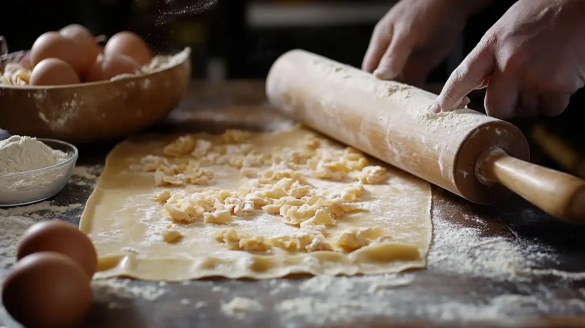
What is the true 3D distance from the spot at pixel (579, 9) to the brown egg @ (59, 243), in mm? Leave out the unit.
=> 433
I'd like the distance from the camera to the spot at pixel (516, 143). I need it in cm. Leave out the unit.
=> 69.2
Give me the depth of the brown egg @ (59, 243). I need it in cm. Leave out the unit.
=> 57.9
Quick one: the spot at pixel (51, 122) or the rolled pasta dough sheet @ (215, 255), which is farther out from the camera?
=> spot at pixel (51, 122)
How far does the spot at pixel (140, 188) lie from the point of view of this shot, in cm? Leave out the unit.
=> 75.9
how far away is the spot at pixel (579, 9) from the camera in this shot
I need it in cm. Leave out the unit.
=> 68.4
